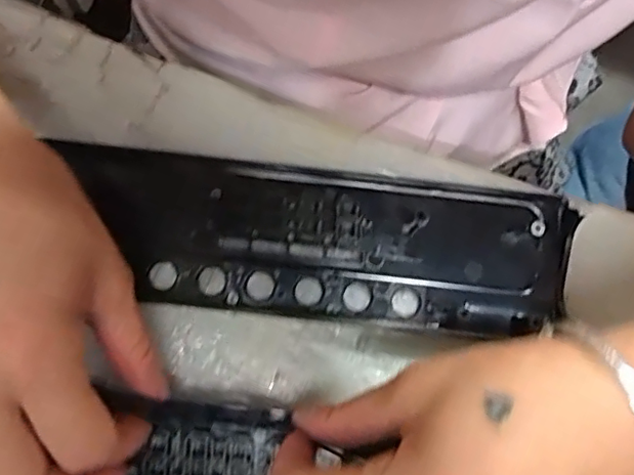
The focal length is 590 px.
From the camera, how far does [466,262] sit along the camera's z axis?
0.881 ft

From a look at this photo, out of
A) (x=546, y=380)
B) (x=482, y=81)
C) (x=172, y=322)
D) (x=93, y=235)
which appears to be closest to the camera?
(x=546, y=380)

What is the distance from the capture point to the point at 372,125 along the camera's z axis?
0.332m

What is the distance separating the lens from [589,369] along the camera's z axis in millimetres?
172

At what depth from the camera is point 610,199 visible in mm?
628

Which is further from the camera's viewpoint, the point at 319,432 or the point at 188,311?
the point at 188,311

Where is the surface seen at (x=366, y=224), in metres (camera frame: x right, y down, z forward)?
(0.022, -0.006, 0.263)

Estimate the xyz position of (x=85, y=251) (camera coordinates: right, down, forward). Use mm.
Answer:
(-79, 5, 201)

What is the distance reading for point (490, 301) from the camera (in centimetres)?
26.4

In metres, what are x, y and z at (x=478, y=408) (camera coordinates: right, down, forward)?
(0.046, 0.049, 0.168)

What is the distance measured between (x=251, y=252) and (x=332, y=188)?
0.154 ft

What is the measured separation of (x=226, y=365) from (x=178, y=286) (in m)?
0.042

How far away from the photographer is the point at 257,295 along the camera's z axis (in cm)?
26.5

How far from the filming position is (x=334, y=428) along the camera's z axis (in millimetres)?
210

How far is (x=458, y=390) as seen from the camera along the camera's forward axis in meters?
0.177

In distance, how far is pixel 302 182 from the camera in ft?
0.891

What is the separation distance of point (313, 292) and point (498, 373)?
0.349 feet

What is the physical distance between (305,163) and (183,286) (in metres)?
0.080

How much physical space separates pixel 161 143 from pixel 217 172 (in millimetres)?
30

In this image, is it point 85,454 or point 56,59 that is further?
point 56,59

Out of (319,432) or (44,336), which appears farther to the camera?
(319,432)

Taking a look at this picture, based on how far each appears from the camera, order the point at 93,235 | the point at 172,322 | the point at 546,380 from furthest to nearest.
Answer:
1. the point at 172,322
2. the point at 93,235
3. the point at 546,380

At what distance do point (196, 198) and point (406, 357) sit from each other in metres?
0.120
